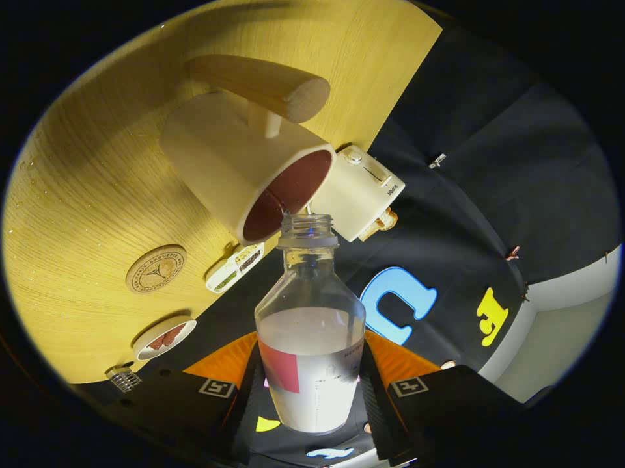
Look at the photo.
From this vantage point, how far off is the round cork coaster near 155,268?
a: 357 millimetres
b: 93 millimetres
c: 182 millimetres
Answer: c
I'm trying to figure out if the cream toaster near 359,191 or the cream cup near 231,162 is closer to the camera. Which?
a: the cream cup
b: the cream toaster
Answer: a
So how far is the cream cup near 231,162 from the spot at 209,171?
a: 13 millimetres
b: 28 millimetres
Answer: a
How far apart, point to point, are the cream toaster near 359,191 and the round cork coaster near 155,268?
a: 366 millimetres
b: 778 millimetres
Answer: a
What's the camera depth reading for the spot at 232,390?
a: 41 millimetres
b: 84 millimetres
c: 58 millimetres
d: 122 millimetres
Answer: c
